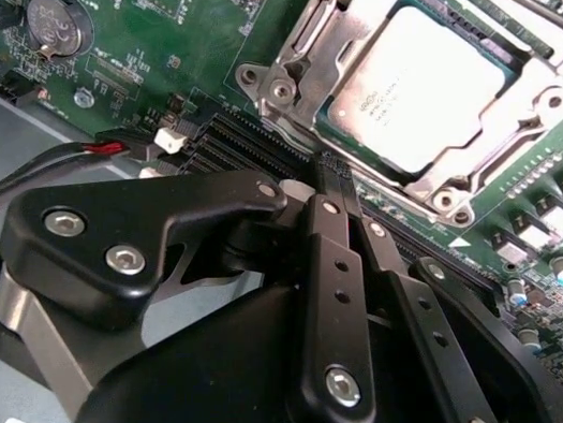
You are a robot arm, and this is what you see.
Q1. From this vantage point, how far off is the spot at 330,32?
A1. Around 12.5 centimetres.

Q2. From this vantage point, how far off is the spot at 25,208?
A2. Around 7.3 centimetres.

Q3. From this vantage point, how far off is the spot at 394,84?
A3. Around 12.8 centimetres.

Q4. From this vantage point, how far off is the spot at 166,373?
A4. Around 6.2 centimetres.

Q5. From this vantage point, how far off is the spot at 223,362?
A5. Around 6.7 centimetres.

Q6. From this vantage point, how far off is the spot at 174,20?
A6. Around 14.2 centimetres.

